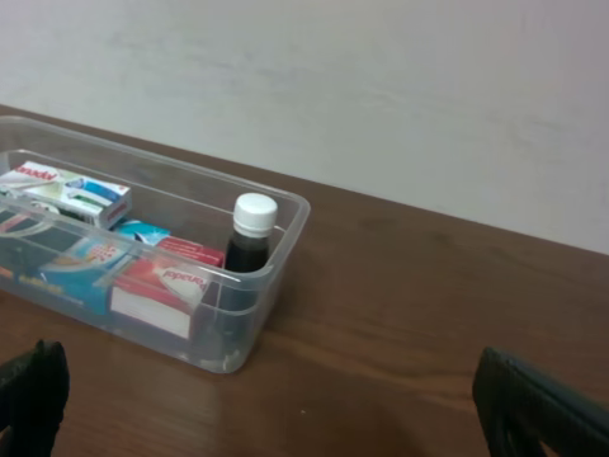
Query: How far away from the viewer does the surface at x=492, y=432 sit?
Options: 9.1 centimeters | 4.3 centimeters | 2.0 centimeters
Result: 9.1 centimeters
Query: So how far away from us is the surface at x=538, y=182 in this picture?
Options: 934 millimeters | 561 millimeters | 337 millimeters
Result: 561 millimeters
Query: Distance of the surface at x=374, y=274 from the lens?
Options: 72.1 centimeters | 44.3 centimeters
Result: 44.3 centimeters
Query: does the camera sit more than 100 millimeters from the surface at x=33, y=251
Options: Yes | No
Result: Yes
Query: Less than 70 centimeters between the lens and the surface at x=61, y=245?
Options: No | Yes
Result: Yes
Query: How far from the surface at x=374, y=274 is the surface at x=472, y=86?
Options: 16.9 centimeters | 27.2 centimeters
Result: 27.2 centimeters
